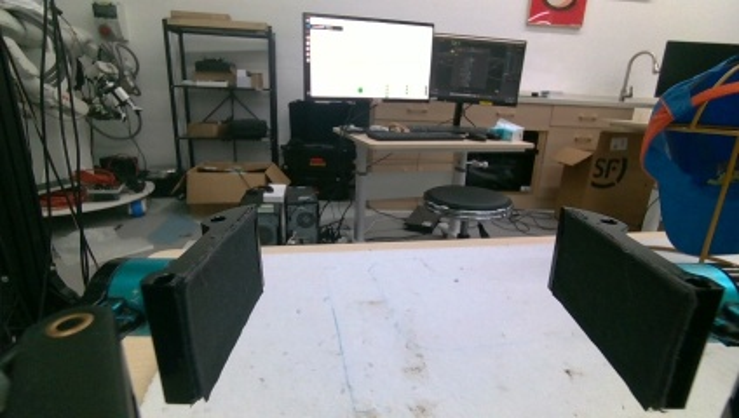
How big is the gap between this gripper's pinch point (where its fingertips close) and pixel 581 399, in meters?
0.238

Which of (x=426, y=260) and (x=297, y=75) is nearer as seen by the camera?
(x=426, y=260)

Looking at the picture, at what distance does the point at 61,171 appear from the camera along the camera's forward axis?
7.373 feet

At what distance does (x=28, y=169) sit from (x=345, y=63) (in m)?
1.200

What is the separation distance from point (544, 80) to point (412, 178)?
195.9 centimetres

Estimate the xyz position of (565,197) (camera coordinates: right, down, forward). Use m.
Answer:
(1.359, -0.076, 2.620)

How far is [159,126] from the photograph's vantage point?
293.8 cm

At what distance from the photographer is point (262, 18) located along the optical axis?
2817mm

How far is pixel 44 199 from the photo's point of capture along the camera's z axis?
6.942 ft

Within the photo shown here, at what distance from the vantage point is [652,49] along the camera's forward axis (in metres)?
3.228

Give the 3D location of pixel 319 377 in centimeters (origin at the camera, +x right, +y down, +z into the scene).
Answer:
(-3.6, 12.2, 27.3)

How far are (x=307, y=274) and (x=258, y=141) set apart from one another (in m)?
2.838

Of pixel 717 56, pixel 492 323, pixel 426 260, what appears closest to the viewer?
pixel 492 323

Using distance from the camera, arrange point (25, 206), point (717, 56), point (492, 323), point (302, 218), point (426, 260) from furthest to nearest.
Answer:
point (717, 56) → point (302, 218) → point (25, 206) → point (426, 260) → point (492, 323)

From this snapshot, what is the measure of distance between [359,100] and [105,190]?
1662 millimetres

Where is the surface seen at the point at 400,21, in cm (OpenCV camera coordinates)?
(13.7, -84.9, 171.2)

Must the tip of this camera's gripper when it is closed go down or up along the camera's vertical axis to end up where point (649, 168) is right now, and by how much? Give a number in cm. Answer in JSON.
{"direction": "up", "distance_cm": 5.8}

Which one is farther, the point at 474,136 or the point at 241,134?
the point at 241,134

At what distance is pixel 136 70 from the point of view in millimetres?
2819

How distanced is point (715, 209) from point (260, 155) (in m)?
2.990

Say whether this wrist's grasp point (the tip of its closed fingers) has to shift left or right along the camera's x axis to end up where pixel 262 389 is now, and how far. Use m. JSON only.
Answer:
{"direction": "left", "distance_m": 0.084}

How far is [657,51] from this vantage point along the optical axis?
3239mm

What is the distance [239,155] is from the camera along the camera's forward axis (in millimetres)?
3094

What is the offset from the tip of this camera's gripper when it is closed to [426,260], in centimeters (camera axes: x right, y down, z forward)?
(6.1, 5.7, 36.2)

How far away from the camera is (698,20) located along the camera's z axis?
10.431 feet

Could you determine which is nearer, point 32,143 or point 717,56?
point 32,143

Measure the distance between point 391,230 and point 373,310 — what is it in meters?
2.032
